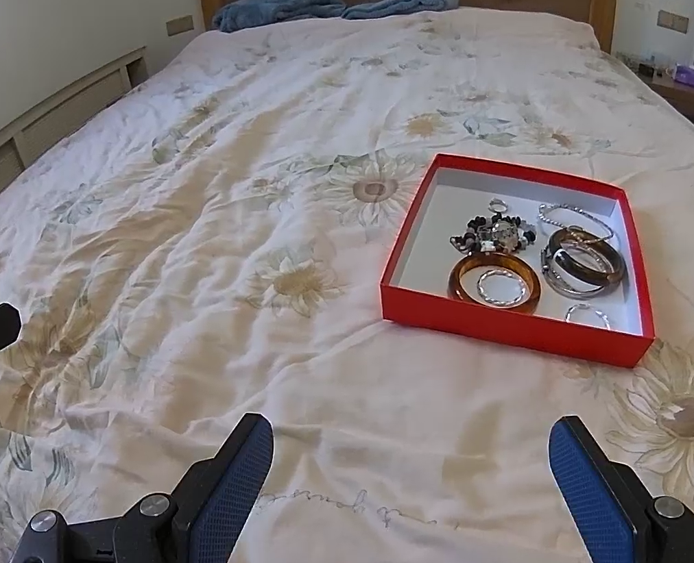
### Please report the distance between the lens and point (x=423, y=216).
15.9 in

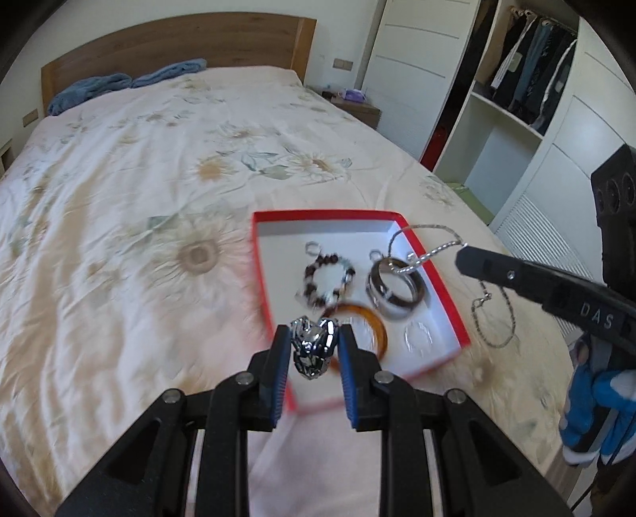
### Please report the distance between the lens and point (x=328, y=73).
55.8 in

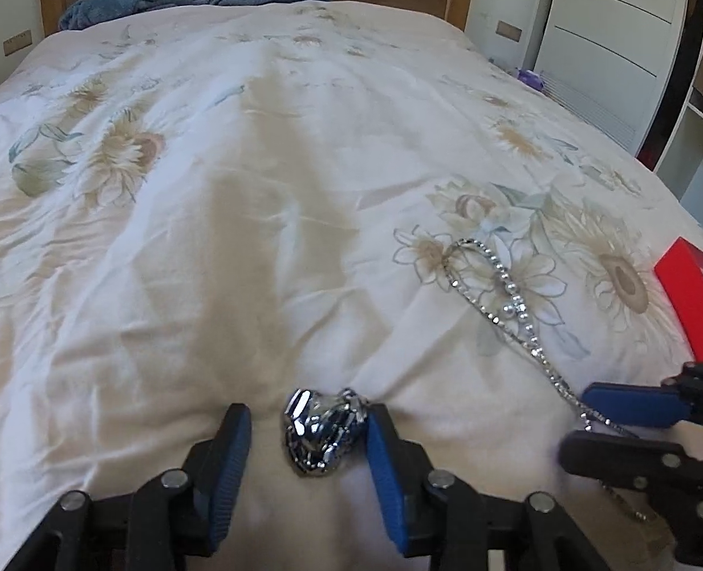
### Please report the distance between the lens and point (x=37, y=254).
4.8 in

